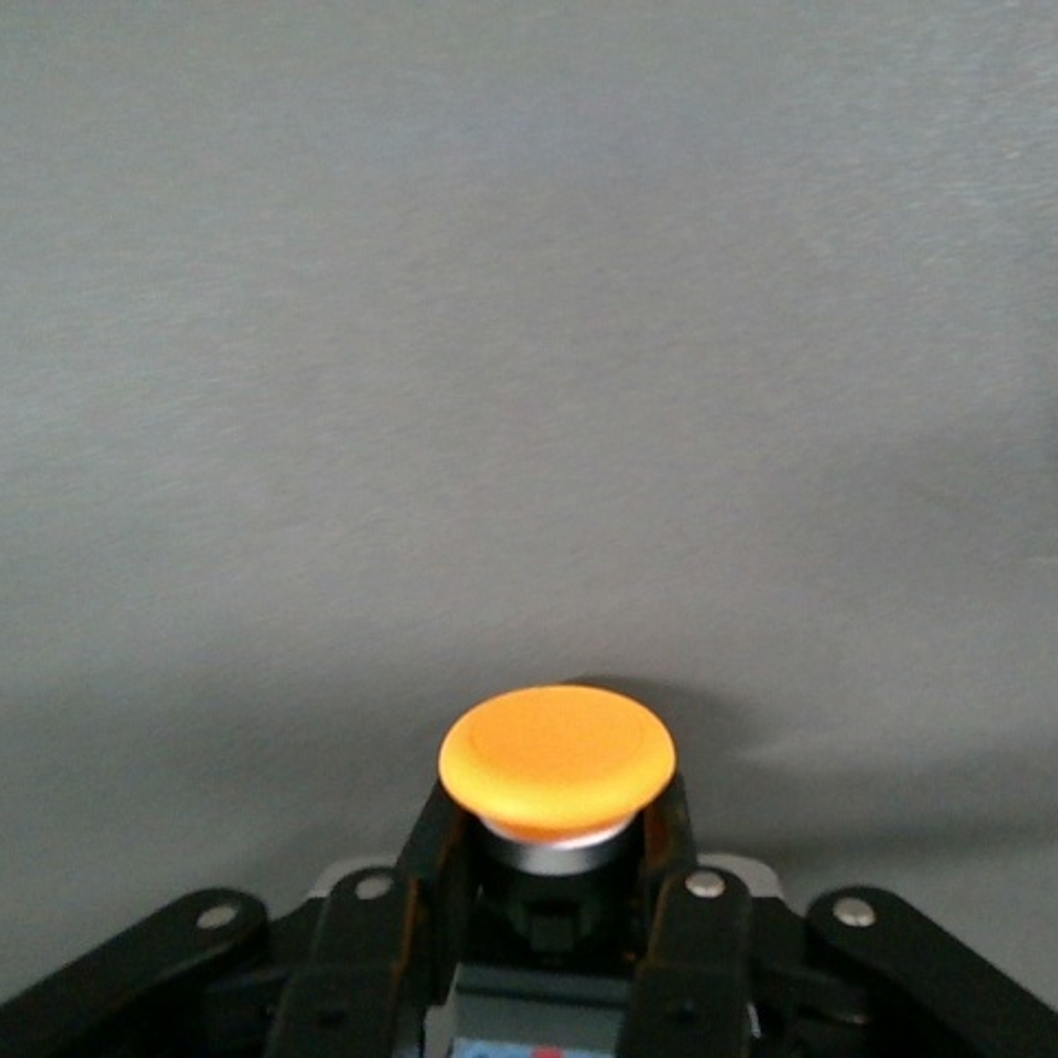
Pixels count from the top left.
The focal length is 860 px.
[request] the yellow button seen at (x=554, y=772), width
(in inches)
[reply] about 1.5 in
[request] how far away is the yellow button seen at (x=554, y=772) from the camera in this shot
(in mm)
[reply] about 133 mm
